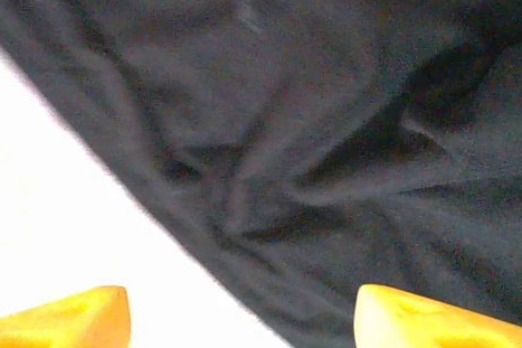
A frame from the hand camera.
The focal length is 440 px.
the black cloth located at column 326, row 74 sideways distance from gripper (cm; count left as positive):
-3
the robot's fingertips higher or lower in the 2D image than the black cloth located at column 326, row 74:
lower
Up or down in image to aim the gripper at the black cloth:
up
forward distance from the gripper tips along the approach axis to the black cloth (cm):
10
